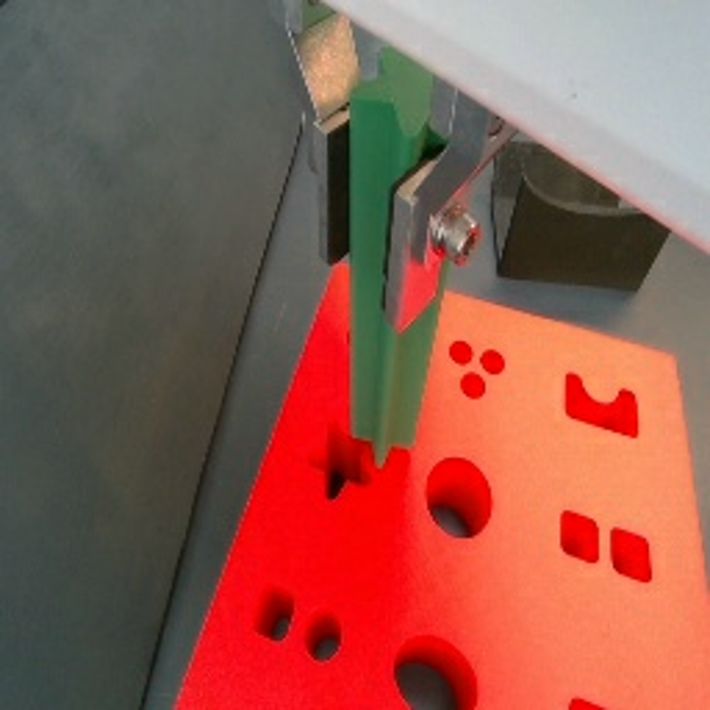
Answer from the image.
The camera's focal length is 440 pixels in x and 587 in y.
### Depth of pixel (176,384) from the viewer?
about 292 millimetres

### Between pixel (226,178) and pixel (112,450), which is further from where the shot was taken?
pixel (226,178)

### how far between pixel (642,434) and pixel (226,178)
about 336 millimetres

### Please give distance of pixel (65,422) from pixel (92,525).
about 45 millimetres

### Camera-to-pixel (92,525) range?
about 233 millimetres

### Depth estimate for pixel (65,422), please.
about 235 millimetres

